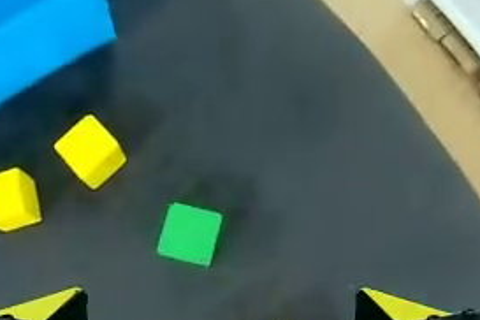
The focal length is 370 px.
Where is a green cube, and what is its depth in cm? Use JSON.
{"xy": [190, 231], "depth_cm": 19.8}
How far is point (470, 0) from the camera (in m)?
1.029
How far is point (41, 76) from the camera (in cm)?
24.5
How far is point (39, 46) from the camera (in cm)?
21.7
